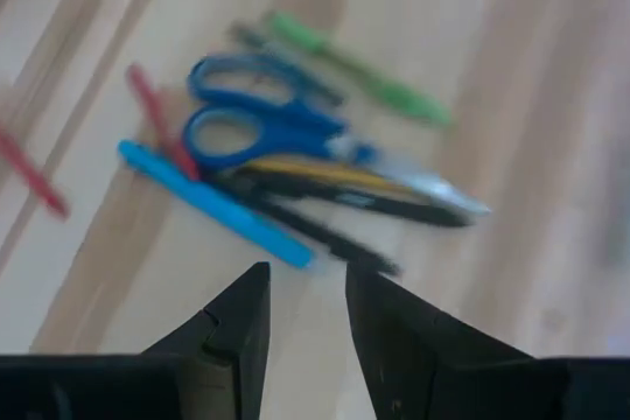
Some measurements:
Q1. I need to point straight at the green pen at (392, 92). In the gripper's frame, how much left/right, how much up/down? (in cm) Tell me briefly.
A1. You'd move 6.4cm right and 4.3cm up.

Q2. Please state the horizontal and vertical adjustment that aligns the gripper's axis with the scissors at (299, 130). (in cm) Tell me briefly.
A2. Go 0.5cm right and 2.2cm up.

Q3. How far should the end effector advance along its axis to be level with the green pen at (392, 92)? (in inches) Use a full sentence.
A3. The along-axis distance from the fingertips to the green pen at (392, 92) works out to 6.0in.

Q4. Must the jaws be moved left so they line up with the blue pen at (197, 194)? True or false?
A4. True.

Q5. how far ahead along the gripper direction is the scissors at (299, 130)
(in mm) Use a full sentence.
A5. Along the gripper's pointing direction, the scissors at (299, 130) lies ahead of the fingertips by 135mm.

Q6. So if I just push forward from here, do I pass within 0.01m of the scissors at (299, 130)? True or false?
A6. False.

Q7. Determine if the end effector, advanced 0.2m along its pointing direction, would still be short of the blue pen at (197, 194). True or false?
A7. False.

